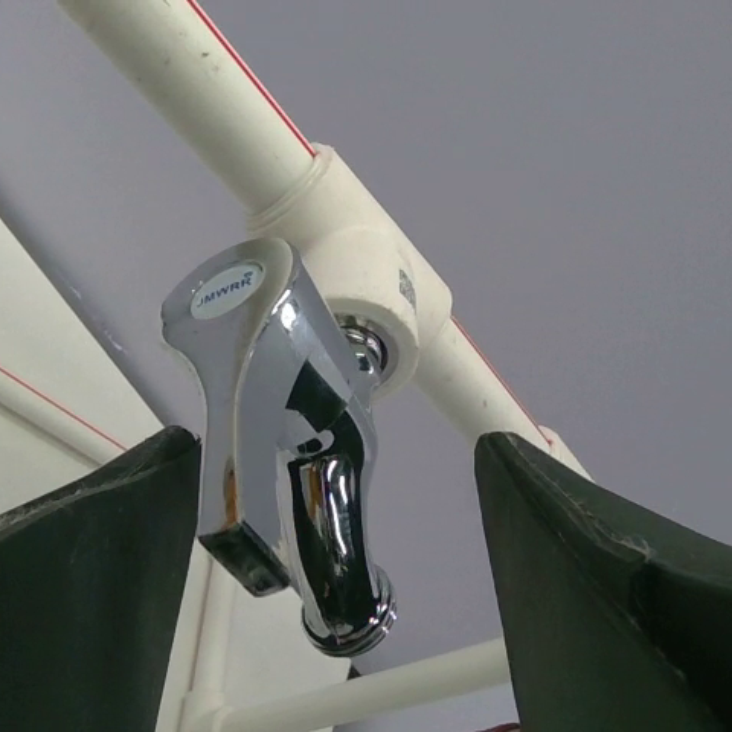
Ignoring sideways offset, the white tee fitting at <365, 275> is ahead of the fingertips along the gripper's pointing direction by 5 cm.
